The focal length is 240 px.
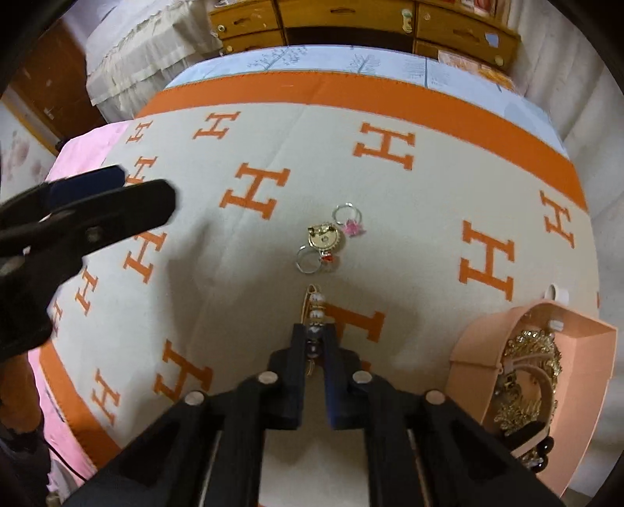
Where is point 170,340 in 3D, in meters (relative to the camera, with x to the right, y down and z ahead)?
(-0.100, 0.051, 0.141)

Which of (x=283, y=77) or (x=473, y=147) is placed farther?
(x=283, y=77)

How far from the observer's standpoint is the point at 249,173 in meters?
0.173

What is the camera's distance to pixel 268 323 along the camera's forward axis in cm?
13.6

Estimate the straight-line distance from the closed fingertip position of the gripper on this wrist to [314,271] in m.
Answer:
0.037

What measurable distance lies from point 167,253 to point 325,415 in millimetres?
161

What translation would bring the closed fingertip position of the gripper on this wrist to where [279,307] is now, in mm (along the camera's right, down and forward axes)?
(-21, -13, 9)

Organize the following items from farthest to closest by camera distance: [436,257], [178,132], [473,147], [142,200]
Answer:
[178,132]
[473,147]
[436,257]
[142,200]

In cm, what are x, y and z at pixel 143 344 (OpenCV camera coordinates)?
(-13.1, 5.9, 14.3)

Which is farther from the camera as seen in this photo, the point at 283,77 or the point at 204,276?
the point at 283,77

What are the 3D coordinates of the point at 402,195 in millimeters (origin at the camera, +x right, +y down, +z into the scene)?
(61, -49, 148)

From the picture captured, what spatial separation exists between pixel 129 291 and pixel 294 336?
158 mm

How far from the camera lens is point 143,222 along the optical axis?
0.069 m

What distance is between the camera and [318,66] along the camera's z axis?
221mm

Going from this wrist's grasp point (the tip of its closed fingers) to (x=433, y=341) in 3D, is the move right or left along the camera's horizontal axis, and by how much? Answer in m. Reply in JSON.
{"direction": "right", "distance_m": 0.067}

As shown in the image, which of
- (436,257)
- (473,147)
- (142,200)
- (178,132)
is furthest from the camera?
(178,132)

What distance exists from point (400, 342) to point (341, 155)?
0.137 meters

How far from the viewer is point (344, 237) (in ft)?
0.477

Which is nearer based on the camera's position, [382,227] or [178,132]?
[382,227]

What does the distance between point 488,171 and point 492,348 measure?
15.1cm

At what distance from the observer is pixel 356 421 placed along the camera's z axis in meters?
0.065

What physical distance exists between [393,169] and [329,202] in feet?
0.182

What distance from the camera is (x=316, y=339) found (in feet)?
0.387

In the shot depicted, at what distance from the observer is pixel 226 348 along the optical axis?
13.5cm

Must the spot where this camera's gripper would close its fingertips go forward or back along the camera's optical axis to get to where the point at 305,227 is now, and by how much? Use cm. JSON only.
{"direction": "forward", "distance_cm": 2.2}

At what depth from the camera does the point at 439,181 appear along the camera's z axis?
148 millimetres
